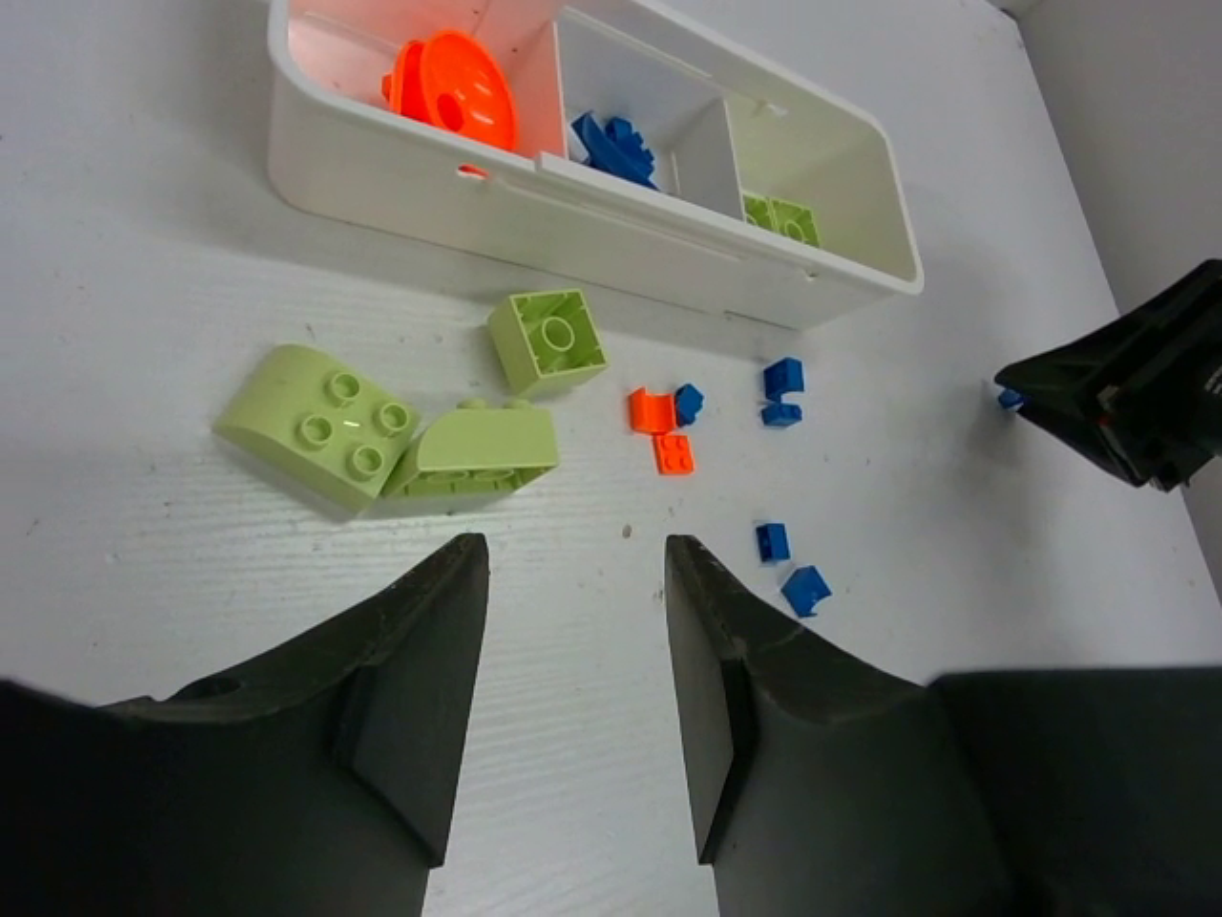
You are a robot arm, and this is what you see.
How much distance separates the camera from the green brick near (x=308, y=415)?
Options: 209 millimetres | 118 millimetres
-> 209 millimetres
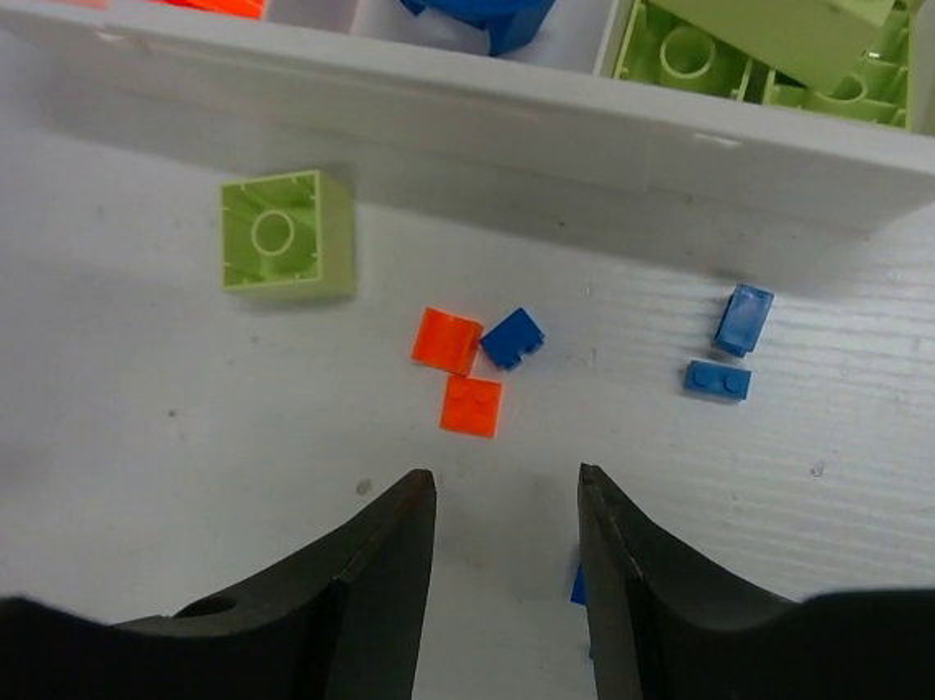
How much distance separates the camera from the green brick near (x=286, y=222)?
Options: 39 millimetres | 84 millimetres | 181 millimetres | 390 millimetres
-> 181 millimetres
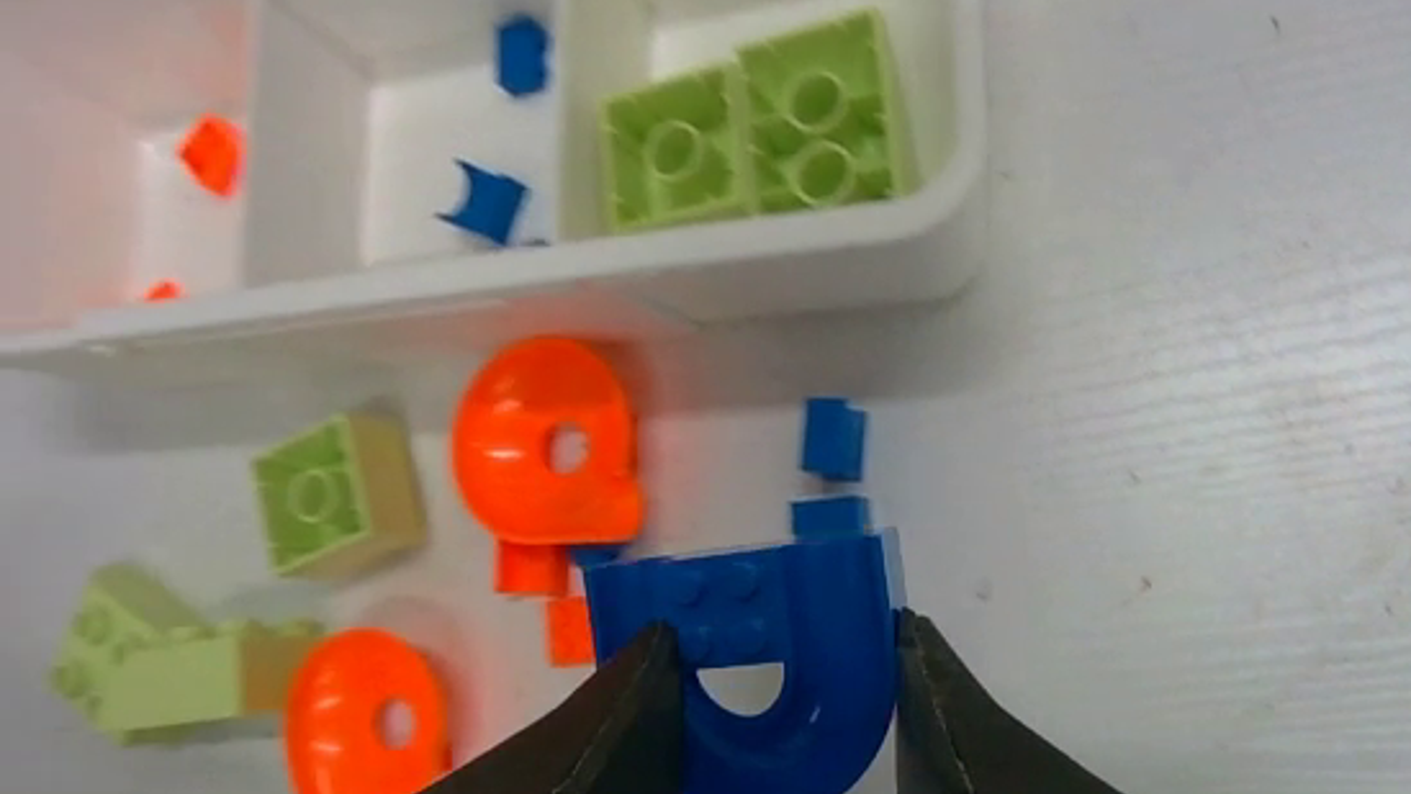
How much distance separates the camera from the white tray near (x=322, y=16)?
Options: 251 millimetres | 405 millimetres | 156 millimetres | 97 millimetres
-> 251 millimetres
